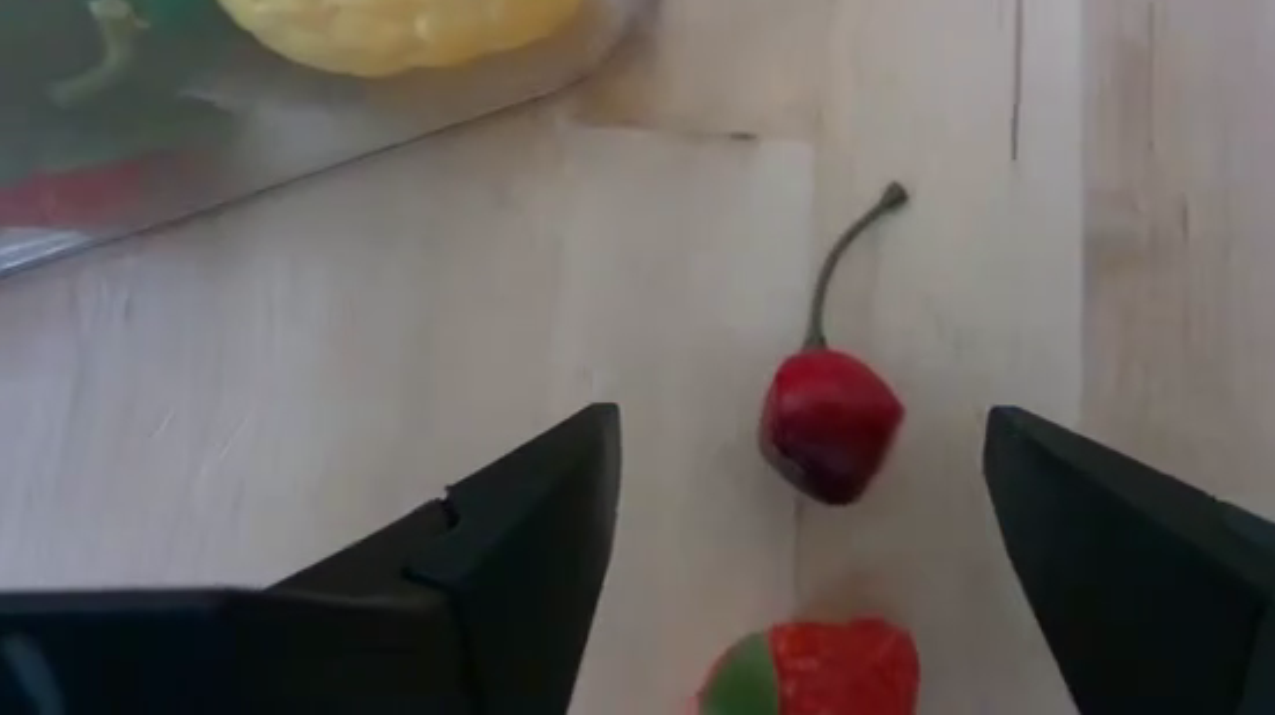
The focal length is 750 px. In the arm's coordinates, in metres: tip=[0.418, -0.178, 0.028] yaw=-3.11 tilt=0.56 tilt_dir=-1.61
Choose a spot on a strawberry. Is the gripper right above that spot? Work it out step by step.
Strawberry: pixel (811, 667)
Where the gripper would land: (806, 436)
Error right in the image ~ 0.000 m
Error up in the image ~ -0.031 m
Image right, in the arm's axes = (cos(yaw), sin(yaw)) = (cos(-3.11), sin(-3.11)) = (-1.000, -0.032)
Image up, in the arm's axes = (-sin(yaw), cos(yaw)) = (0.032, -1.000)
Move = error right * image right + error up * image up = 0.000 * (-1.000, -0.032) + (-0.031) * (0.032, -1.000) = (-0.001, 0.031) m
Goal = tip + move = (0.418, -0.178) + (-0.001, 0.031) = (0.417, -0.147) m
Distance to move = sqrt((-0.001)**2 + 0.031**2) = 0.031 m
Lined up (within 0.02 m)? 0.031 >= 0.02, so no
